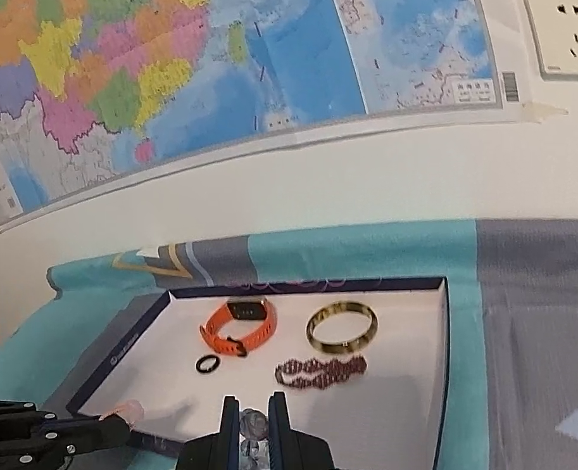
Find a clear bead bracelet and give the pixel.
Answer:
(252, 445)

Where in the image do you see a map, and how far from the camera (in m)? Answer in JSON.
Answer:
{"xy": [216, 33], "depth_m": 0.370}

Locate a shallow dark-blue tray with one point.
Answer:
[439, 379]

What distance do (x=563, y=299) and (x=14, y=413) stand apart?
436 mm

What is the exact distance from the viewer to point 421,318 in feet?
1.024

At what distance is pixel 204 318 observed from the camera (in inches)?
15.66

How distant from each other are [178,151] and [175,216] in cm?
9.2

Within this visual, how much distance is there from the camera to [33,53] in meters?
0.443

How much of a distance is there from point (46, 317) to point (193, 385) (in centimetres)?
38.4

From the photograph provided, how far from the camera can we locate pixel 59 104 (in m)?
0.476

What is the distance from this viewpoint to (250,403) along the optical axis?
0.274 m

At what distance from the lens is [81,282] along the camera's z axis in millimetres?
589

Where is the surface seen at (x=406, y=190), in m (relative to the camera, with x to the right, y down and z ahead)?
(0.119, -0.048, 0.383)

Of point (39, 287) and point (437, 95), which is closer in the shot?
point (437, 95)

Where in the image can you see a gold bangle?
(341, 326)

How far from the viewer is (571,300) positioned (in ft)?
0.913

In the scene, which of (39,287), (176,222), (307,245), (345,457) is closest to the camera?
(345,457)

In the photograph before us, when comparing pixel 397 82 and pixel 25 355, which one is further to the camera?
pixel 25 355

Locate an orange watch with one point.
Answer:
(242, 328)

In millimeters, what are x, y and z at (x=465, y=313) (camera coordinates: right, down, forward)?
(151, 60, 301)

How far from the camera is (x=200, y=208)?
18.91 inches

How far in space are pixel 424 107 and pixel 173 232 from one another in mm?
351

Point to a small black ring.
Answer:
(208, 364)
